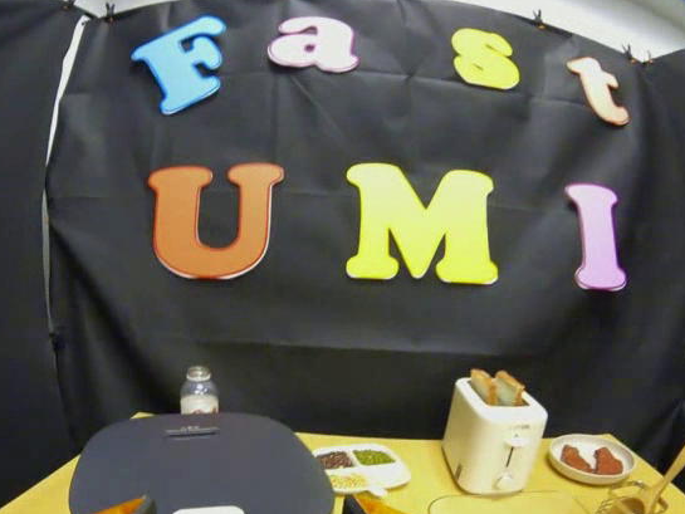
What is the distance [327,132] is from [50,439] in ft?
3.430

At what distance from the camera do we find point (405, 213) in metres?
0.841

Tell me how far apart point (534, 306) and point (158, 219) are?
834 mm

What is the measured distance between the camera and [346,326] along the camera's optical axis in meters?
0.808

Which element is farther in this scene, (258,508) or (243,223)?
(243,223)

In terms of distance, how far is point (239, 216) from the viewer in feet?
2.680

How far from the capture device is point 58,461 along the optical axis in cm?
67.3

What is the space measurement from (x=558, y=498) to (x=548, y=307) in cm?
46.3

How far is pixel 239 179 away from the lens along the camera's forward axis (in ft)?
2.700

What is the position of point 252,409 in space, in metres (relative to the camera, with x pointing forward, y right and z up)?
(0.780, -0.188, -0.366)

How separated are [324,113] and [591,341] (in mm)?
831

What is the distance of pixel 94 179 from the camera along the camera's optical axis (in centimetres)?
79.0

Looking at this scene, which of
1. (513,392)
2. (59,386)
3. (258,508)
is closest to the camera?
(258,508)

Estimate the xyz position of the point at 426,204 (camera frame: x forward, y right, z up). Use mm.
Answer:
(849, 182, 132)

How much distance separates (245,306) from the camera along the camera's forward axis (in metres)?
0.796

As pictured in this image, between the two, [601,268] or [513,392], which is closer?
[513,392]

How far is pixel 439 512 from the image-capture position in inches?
17.06

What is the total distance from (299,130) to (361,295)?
43.3 centimetres

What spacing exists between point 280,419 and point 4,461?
664mm

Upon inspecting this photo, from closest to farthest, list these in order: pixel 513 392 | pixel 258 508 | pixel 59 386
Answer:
pixel 258 508, pixel 513 392, pixel 59 386

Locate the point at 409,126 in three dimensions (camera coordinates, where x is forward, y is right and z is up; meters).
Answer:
(0.863, 0.159, 0.339)

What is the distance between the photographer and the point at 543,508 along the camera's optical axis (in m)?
0.419
